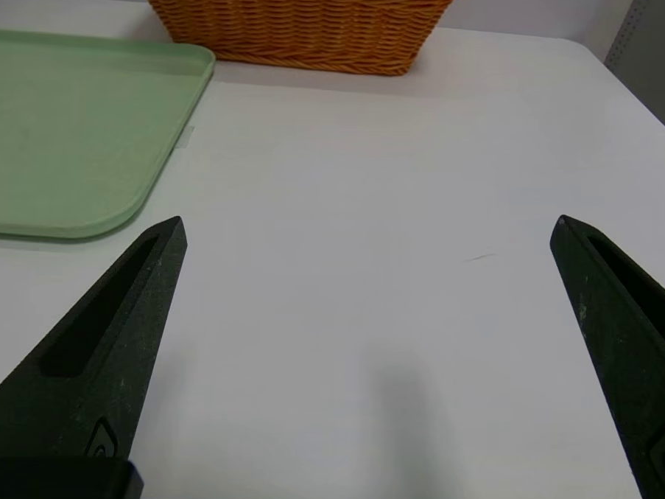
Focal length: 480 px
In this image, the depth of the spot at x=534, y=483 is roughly 184 millimetres.
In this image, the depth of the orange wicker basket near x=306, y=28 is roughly 422 millimetres.
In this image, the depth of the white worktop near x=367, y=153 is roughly 351 millimetres.
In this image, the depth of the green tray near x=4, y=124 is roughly 336 millimetres.
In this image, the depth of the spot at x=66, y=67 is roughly 412 millimetres.
